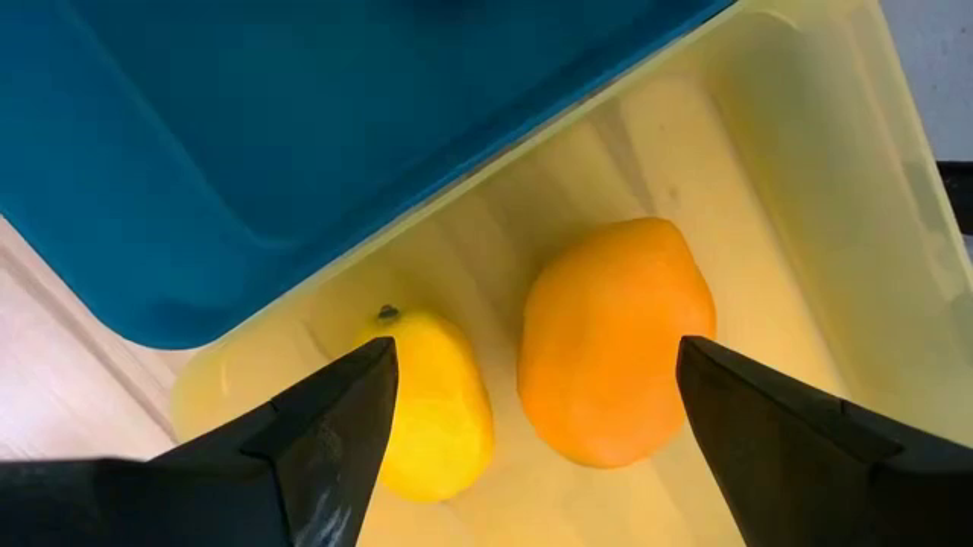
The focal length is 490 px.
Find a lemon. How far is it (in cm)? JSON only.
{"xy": [429, 414], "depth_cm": 14.5}
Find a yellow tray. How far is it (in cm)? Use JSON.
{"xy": [791, 181], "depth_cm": 16.5}
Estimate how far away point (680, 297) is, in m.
0.13
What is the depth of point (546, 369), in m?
0.13
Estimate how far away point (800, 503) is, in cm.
7.0
